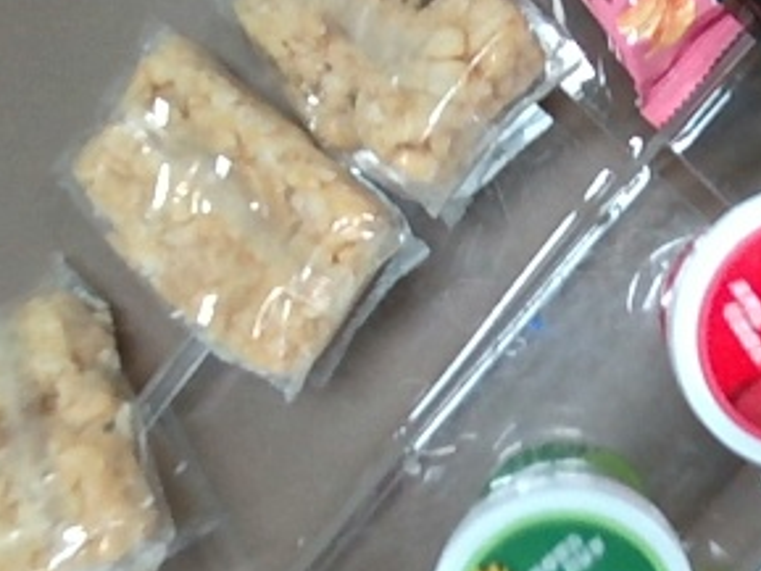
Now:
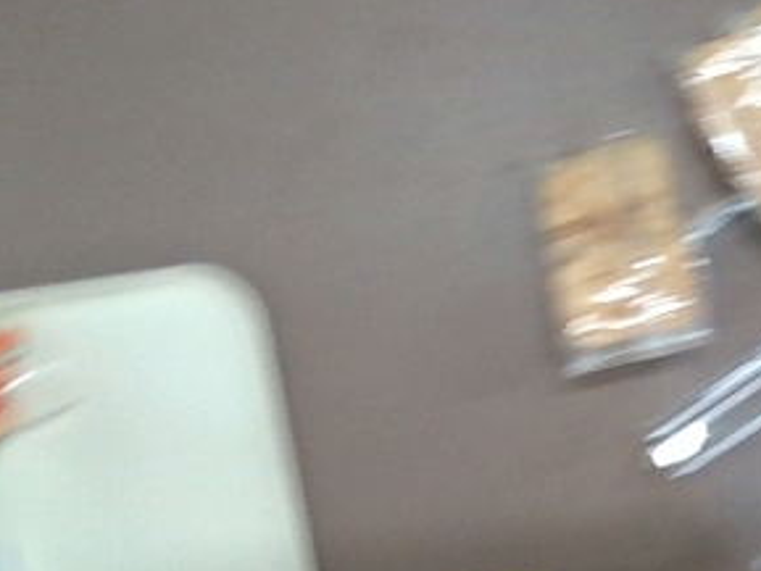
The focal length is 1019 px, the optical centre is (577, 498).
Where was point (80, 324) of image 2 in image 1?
out of view
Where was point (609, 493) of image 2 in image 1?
out of view
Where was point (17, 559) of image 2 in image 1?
out of view
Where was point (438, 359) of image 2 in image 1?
out of view
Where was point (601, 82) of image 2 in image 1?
out of view
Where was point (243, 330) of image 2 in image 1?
out of view
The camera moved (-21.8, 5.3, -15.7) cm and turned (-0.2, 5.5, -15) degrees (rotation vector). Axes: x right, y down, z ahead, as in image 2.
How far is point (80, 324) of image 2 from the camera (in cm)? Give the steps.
Same point in image 1: out of view, so can't triangulate
Estimated depth ≈ 50.3 cm
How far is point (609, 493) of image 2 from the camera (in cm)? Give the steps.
Same point in image 1: out of view, so can't triangulate
Estimated depth ≈ 53.1 cm
